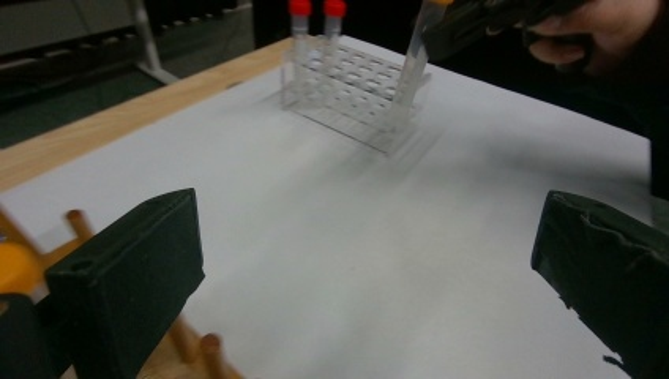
- Pixel (x=168, y=48) is further than pixel (x=562, y=349) by how much (centimetres)?
- 172 cm.
- how far away is pixel (x=319, y=319) from the camera in this shot
Measure in centimetres.
- 24 cm.
- Does the camera see pixel (x=283, y=29) from a shorter distance than pixel (x=496, y=218)? (Y/N)
- N.
